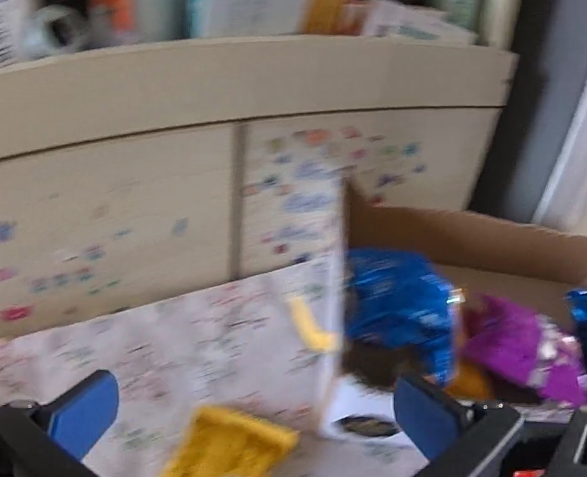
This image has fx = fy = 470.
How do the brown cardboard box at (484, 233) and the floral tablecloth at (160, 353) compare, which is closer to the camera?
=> the floral tablecloth
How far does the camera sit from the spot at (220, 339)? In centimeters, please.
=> 35.7 cm
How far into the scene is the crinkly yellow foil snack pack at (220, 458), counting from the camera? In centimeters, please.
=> 26.2 cm
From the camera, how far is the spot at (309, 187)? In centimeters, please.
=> 38.7 cm
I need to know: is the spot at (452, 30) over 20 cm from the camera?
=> yes
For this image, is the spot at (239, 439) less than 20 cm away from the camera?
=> no
